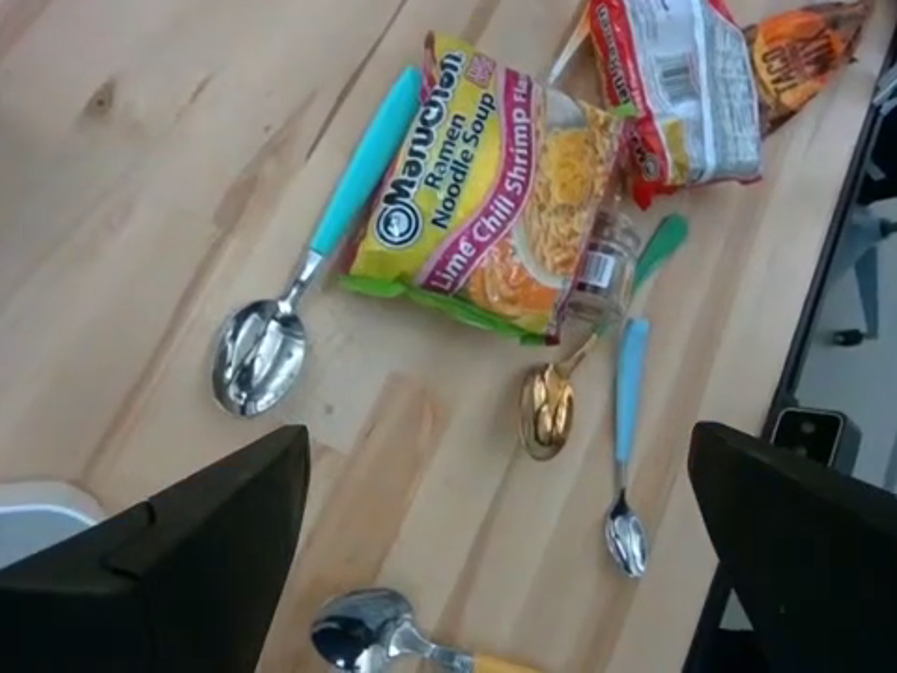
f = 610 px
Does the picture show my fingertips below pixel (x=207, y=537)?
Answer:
No.
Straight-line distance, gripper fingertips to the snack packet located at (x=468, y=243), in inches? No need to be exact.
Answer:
7 inches.
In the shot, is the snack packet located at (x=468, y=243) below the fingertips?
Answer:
No.
